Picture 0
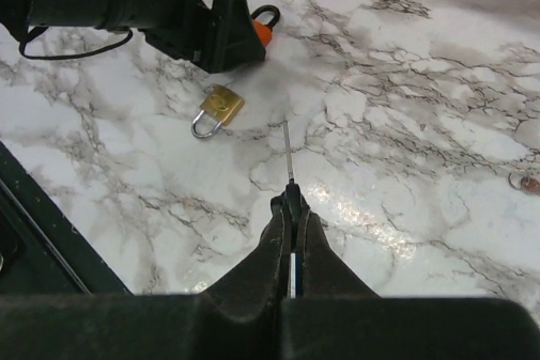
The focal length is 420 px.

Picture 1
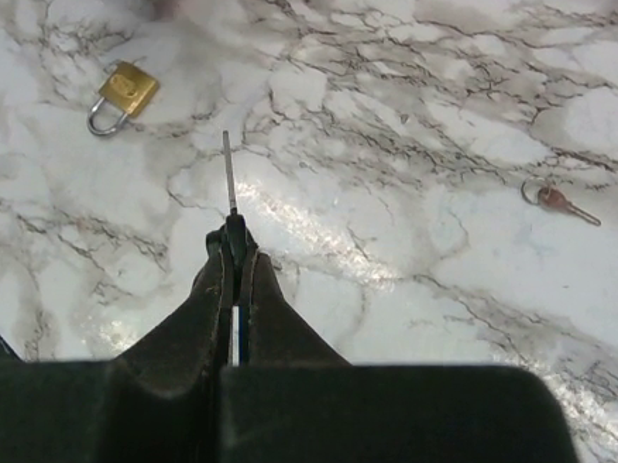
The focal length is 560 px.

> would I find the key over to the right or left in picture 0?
right
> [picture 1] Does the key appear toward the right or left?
right
